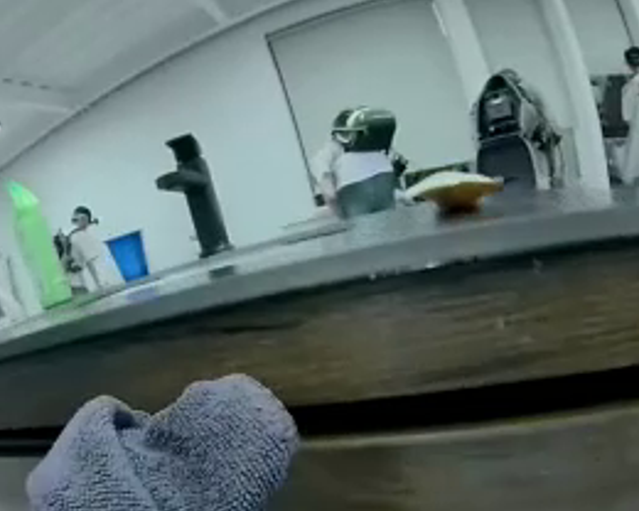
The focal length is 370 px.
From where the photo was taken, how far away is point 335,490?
171mm

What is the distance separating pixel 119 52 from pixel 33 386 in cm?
416.7

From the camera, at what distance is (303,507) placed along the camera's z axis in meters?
0.174

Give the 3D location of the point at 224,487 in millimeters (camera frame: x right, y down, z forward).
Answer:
(-19, 51, 71)

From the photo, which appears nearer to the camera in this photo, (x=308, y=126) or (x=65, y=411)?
(x=65, y=411)

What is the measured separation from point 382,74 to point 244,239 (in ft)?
6.523

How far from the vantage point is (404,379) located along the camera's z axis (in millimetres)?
159

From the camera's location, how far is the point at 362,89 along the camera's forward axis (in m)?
3.583

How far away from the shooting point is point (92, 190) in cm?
377.5

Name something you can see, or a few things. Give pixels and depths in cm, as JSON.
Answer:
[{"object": "brown wooden cabinet doors", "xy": [500, 448], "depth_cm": 16.2}]

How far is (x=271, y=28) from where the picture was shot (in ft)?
11.594

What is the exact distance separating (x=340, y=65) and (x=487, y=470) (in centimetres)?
387.2

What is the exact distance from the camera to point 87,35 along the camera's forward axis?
2.812 m

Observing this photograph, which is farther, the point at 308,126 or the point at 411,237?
the point at 308,126

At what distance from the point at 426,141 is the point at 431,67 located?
66.5 cm

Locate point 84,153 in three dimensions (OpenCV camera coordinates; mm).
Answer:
(-2498, -1303, 3735)

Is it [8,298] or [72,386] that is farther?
[8,298]

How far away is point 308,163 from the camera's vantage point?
3667 millimetres
